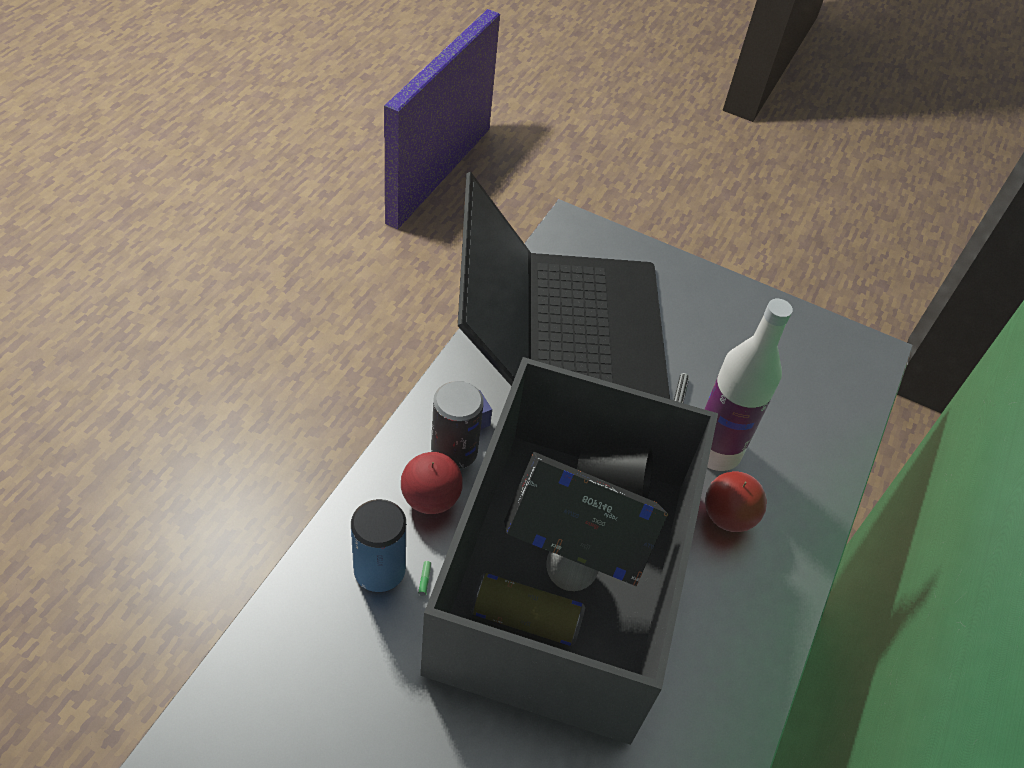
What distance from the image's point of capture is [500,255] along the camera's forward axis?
1.503m

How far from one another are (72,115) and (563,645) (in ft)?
7.584

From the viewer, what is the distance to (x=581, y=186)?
2800 millimetres

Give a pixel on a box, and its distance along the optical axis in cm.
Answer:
[585,519], 115.2 cm

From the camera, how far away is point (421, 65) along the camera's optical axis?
3094 millimetres

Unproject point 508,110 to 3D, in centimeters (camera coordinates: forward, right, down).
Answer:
(299.0, -1.1, -83.2)

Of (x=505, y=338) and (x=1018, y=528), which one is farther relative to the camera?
(x=505, y=338)

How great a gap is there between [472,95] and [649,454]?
165.8 cm

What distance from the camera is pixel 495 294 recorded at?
143.7cm

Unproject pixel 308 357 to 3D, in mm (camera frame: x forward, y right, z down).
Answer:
(2316, -480, -62)

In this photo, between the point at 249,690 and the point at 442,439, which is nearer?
the point at 249,690

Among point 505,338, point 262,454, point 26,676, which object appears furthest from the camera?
point 262,454

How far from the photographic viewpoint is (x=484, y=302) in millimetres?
1392

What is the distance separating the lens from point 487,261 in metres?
1.449

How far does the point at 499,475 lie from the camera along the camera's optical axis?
52.77 inches

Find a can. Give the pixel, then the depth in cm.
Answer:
(457, 422), 127.2 cm

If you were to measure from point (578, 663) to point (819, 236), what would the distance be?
203.6 centimetres

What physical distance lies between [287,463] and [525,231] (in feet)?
3.110

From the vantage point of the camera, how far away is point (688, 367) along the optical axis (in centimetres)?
152.2
